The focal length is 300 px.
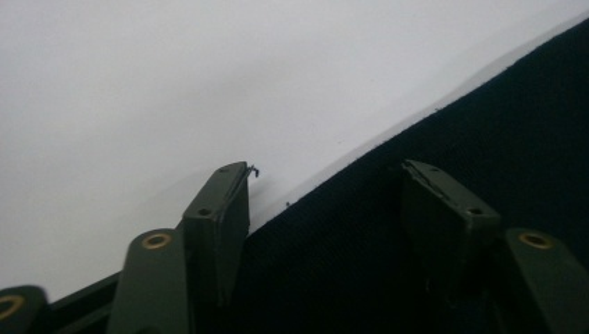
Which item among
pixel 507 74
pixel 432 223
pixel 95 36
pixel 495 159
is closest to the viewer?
pixel 432 223

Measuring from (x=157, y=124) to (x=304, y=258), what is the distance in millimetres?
84

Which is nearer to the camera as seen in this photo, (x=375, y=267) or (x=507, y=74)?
(x=375, y=267)

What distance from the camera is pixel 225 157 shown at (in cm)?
11.9

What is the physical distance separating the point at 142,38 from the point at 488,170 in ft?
0.531

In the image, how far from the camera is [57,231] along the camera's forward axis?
0.104 m

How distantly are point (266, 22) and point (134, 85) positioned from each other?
72 millimetres

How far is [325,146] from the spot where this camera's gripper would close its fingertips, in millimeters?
19

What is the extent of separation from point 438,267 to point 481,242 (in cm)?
1.4

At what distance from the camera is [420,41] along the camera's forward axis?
155 millimetres

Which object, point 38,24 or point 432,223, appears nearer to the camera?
point 432,223

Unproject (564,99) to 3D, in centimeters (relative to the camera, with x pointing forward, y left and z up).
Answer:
(12.2, -11.0, 2.8)

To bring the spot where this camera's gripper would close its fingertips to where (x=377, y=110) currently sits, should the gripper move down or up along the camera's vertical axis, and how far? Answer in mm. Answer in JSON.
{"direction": "up", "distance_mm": 32}

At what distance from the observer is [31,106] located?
0.127 metres

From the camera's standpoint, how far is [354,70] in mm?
143

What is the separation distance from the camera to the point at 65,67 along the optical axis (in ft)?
0.450

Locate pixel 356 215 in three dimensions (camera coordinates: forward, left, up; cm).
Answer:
(9.2, -1.9, -1.5)

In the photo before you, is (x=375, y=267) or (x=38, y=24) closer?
(x=375, y=267)

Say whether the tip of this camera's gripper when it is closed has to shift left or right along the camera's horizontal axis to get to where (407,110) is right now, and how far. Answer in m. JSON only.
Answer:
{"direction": "right", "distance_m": 0.040}

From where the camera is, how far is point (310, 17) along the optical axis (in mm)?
160

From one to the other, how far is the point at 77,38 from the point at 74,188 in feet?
0.271

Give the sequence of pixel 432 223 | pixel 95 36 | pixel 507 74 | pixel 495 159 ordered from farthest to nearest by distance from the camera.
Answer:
pixel 95 36 → pixel 507 74 → pixel 495 159 → pixel 432 223

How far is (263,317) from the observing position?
0.081 m

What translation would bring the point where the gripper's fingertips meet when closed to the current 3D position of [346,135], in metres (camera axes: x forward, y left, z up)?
(0.013, -0.012, 0.020)

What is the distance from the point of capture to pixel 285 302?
0.270 feet

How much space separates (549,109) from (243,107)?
0.407ft

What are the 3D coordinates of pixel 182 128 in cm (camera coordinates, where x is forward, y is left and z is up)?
(12.5, 4.7, 1.6)
